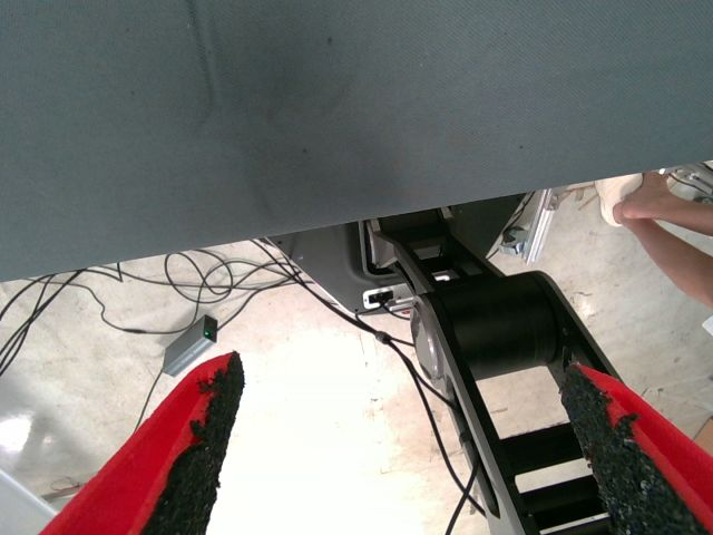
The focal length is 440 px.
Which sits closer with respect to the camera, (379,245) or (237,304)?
(379,245)

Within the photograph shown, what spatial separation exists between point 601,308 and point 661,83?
1.81 meters

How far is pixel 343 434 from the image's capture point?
1.89m

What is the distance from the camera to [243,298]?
1338 mm

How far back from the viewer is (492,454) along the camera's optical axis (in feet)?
1.28

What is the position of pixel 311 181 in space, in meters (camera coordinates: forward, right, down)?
(0.198, -0.024, -0.041)

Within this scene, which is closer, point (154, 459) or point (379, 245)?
point (154, 459)

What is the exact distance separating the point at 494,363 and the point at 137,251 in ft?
1.38

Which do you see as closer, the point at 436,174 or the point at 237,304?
the point at 436,174

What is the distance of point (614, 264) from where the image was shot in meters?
1.65

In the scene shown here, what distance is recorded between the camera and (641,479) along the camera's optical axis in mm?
69

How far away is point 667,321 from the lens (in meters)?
1.97

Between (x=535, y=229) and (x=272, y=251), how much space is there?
78.2cm

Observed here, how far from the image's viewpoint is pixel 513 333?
504 millimetres

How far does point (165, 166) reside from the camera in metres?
0.18

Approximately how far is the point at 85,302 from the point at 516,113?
1.36 meters

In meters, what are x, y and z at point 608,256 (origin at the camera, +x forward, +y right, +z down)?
(1.617, 0.920, -0.057)

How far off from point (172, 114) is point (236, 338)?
4.386 feet

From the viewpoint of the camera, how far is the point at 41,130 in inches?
6.35

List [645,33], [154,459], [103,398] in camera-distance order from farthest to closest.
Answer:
[103,398], [645,33], [154,459]

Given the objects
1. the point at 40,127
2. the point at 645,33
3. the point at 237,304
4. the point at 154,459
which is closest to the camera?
the point at 154,459

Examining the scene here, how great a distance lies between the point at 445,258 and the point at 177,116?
2.249 ft

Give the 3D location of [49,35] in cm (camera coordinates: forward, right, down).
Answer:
(14.5, -10.6, -8.0)
